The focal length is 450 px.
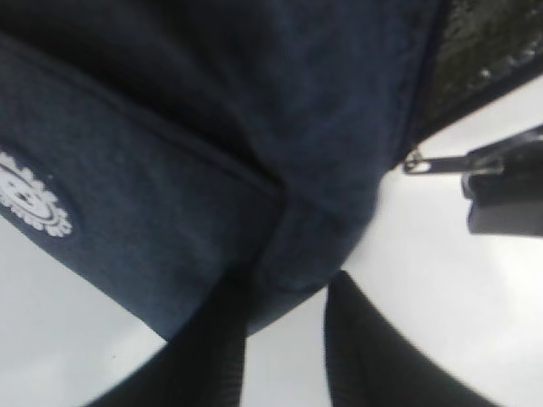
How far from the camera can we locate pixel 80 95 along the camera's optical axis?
0.293 ft

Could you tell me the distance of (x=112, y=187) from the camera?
0.107 metres

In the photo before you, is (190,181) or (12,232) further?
(12,232)

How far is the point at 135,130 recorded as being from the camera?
0.090m

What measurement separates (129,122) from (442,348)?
176mm

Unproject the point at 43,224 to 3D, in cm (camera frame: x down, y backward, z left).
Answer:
(0.6, -13.4, 6.8)

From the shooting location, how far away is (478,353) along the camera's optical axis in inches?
8.09

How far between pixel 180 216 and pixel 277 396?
12.3 cm

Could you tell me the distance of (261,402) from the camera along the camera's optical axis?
0.193 meters

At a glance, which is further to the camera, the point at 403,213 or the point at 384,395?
the point at 403,213

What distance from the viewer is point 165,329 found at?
0.147m

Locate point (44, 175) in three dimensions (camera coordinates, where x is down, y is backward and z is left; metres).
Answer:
(-0.007, -0.115, 0.058)

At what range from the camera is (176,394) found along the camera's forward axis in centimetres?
6.7

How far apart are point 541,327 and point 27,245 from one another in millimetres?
233

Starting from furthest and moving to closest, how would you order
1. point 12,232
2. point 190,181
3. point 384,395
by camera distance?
point 12,232 > point 190,181 > point 384,395

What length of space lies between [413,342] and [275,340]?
0.204 ft

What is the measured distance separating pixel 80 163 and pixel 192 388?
6.1cm

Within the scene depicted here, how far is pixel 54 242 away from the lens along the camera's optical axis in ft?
0.458

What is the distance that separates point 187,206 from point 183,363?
3.5 cm

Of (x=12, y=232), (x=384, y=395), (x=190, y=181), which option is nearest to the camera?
(x=384, y=395)

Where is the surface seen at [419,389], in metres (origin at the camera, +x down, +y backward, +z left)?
(0.028, -0.069, -0.022)

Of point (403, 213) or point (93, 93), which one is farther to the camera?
point (403, 213)

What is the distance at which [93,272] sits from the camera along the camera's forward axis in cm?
14.3
